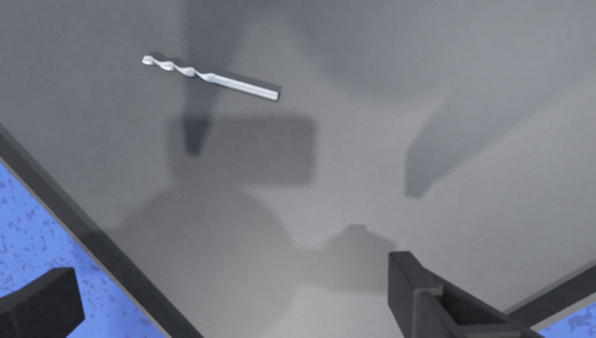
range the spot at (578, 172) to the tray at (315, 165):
4 inches
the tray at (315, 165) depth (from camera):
4 inches
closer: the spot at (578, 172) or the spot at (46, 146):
the spot at (578, 172)
